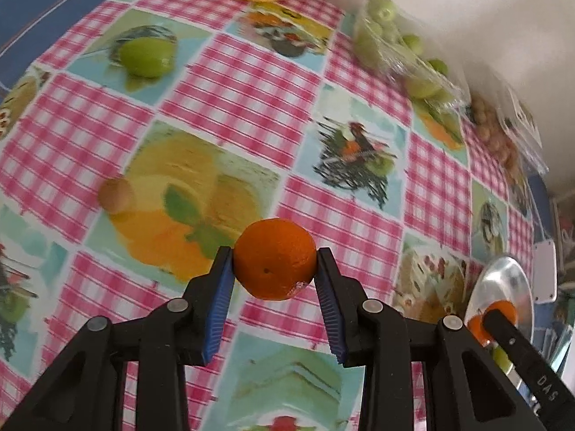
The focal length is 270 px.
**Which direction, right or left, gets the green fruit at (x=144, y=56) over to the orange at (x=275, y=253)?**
Right

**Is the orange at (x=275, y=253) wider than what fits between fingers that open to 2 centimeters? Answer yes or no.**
Yes

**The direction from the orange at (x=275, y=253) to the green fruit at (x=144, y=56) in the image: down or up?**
Up

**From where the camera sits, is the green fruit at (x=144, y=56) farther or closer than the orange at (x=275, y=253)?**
Farther

